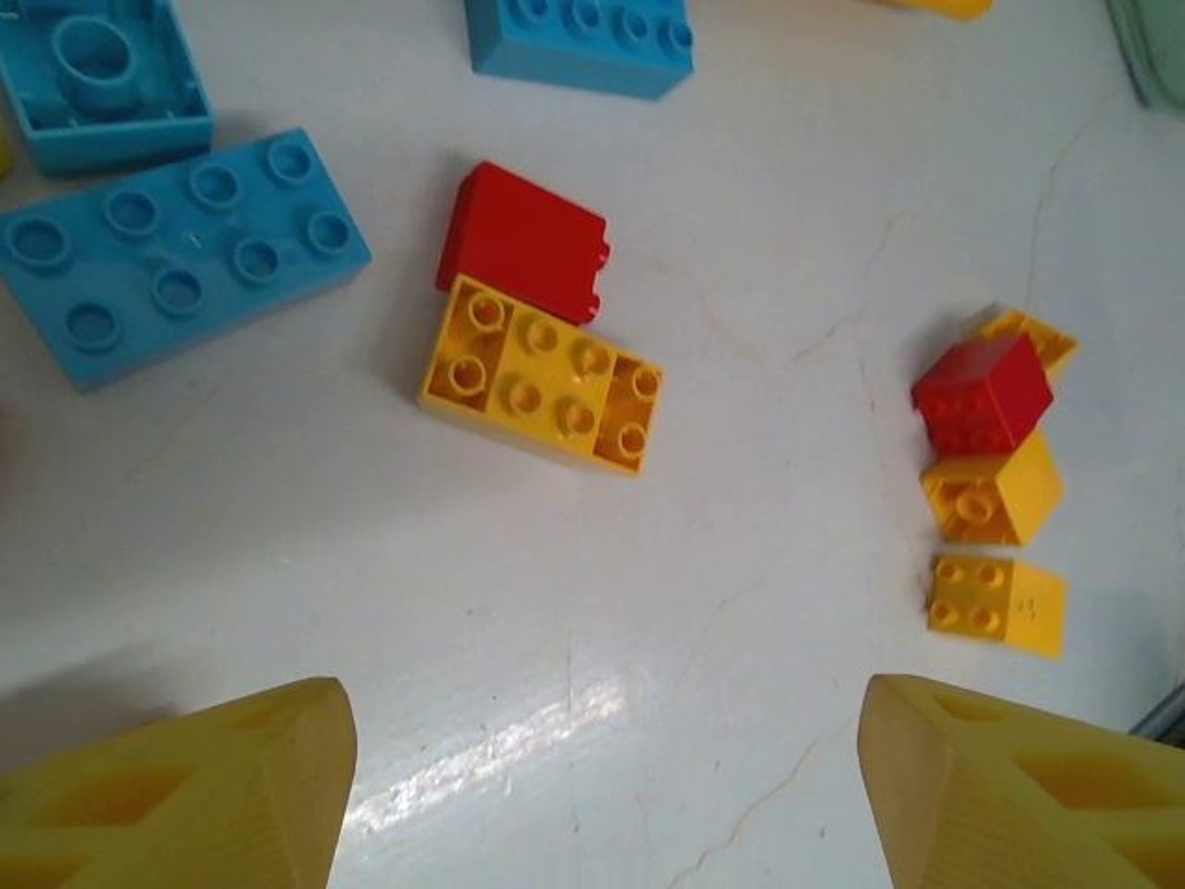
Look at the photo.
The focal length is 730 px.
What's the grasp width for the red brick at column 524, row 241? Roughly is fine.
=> approximately 4 centimetres
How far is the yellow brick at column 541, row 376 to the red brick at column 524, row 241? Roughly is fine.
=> approximately 4 centimetres
